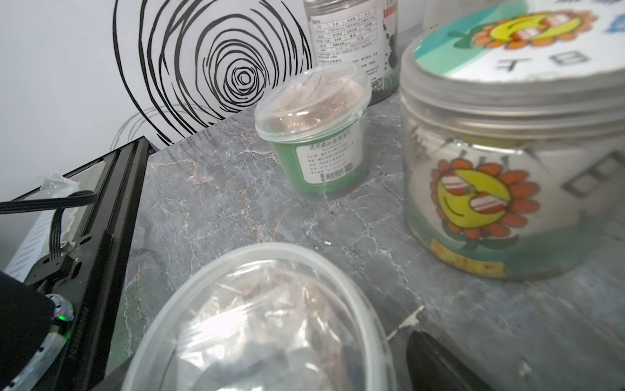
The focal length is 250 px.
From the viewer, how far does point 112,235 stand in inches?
8.59

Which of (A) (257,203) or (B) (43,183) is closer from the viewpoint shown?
(A) (257,203)

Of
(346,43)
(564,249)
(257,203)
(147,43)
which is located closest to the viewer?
(564,249)

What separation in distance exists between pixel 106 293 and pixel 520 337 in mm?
245

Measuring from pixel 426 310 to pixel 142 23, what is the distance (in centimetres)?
43.1

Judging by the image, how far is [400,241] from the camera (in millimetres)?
150

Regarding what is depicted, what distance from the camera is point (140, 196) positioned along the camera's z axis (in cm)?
26.4

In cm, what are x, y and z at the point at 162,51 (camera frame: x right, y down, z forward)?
(-21.3, -18.9, 34.4)

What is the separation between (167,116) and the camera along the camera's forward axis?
1.260ft

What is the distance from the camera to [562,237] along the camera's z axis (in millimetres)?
107

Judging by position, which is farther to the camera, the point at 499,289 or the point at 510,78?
the point at 499,289

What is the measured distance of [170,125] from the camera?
39.2 cm

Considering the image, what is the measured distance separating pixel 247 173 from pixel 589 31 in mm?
213

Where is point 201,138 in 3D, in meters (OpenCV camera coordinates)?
(-0.149, -0.071, 0.326)

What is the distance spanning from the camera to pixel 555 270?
0.119m

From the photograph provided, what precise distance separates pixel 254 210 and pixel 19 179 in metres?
0.422

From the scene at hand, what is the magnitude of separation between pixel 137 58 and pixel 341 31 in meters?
0.293

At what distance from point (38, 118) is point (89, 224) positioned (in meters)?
0.218

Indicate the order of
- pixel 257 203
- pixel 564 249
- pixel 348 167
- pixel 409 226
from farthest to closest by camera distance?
pixel 257 203 → pixel 348 167 → pixel 409 226 → pixel 564 249

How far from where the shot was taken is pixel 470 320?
115mm

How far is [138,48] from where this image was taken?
1.085 feet

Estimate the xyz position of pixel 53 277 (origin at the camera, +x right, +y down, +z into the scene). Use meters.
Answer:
(-0.205, 0.061, 0.180)

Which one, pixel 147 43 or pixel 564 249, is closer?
pixel 564 249
